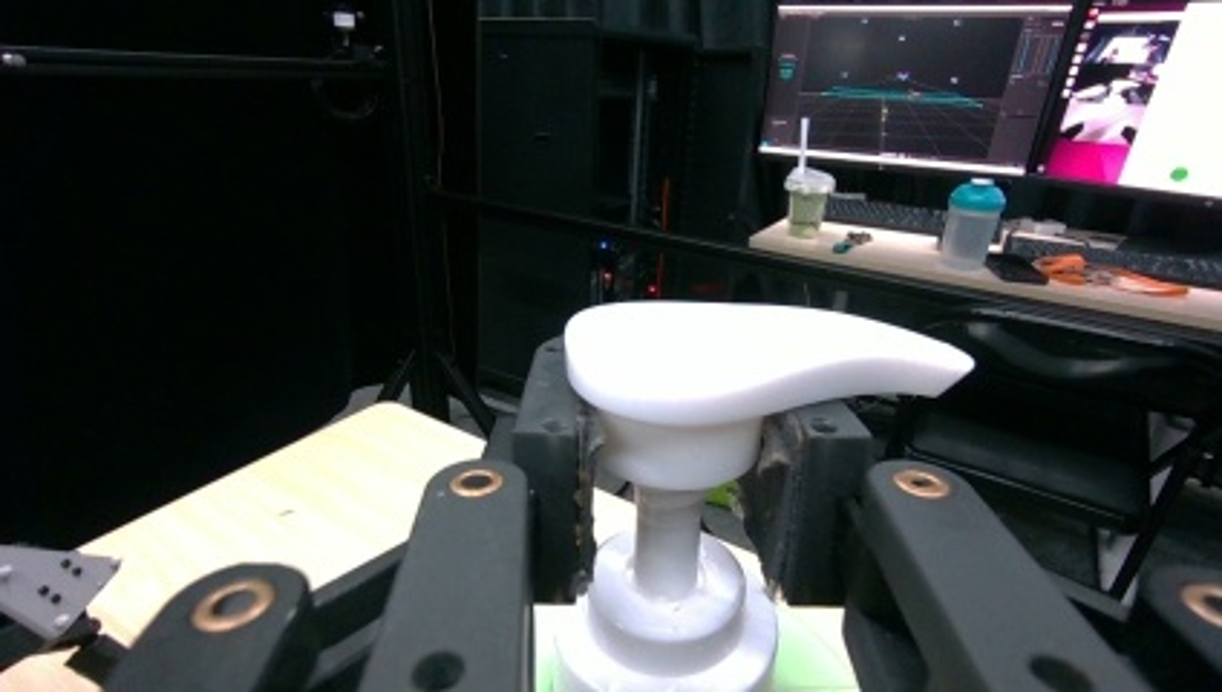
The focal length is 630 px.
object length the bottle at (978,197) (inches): 6.1
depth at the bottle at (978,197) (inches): 42.8
